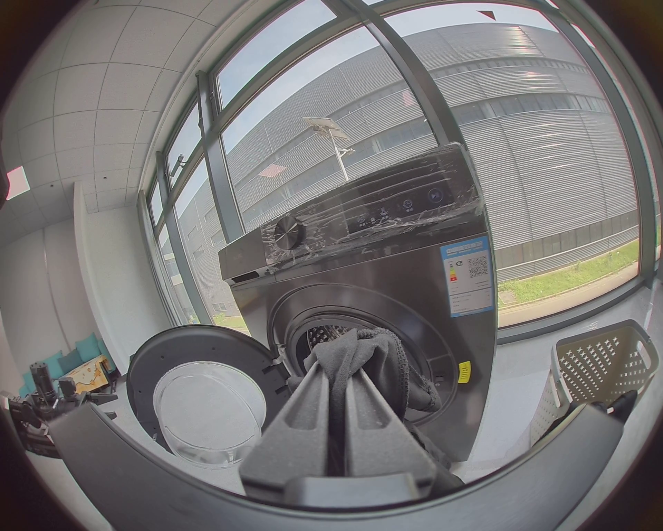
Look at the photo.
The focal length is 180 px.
Estimate, in the real 3D scene, the distance from the surface at <258, 164> to the surface at <436, 300>. Use centimeters.
140.2 cm

For this photo, is the surface at <436, 300> or the surface at <191, 213> closer to the camera?
the surface at <436, 300>

Estimate how far from the lens the surface at <178, 189> is. Use centimeters.
177.5 cm

Distance between the surface at <191, 213> and the surface at <265, 239> please
Use centimeters.
218.9 cm

